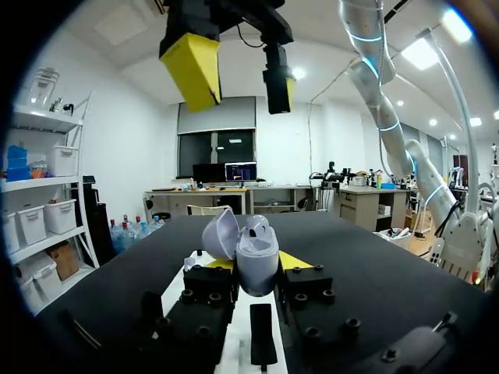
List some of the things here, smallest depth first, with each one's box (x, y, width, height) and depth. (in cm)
plastic water bottle: [120, 221, 15, 30], 123.6 cm
office chair: [186, 205, 46, 11], 147.1 cm
wooden desk: [143, 188, 105, 26], 227.3 cm
computer monitor: [193, 164, 32, 19], 262.4 cm
computer monitor: [225, 162, 32, 20], 267.4 cm

